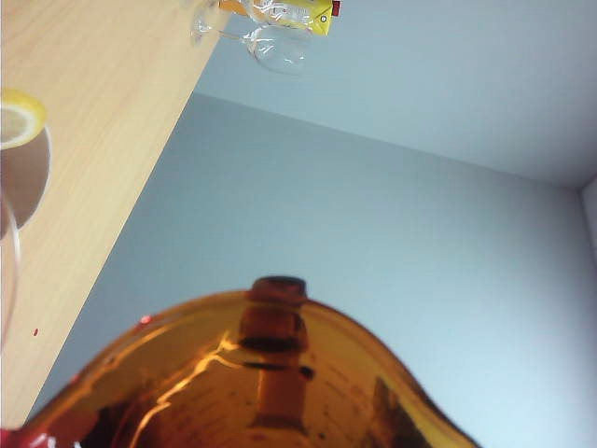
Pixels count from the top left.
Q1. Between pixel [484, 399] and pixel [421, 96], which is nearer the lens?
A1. pixel [484, 399]

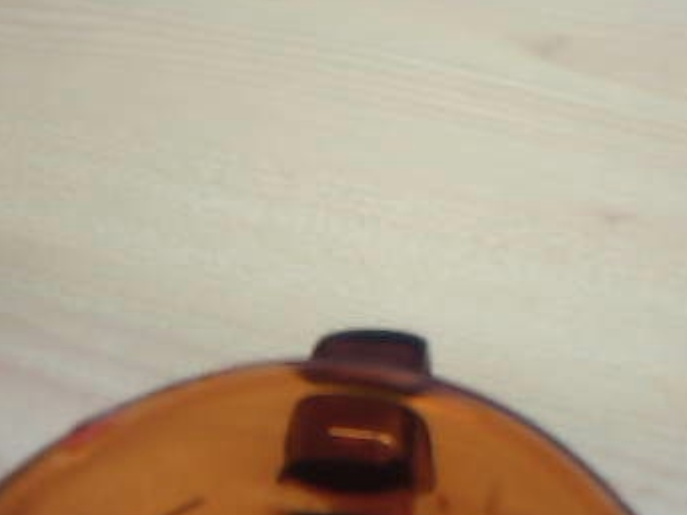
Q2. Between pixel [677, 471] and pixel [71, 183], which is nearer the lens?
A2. pixel [677, 471]

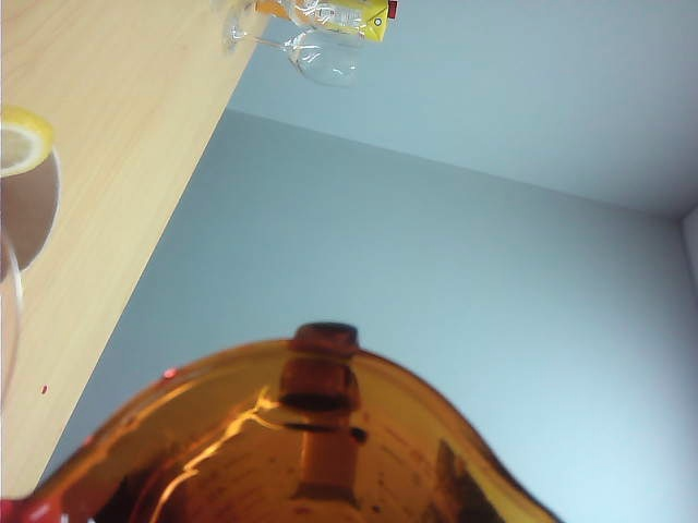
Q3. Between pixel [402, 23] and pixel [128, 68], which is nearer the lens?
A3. pixel [128, 68]

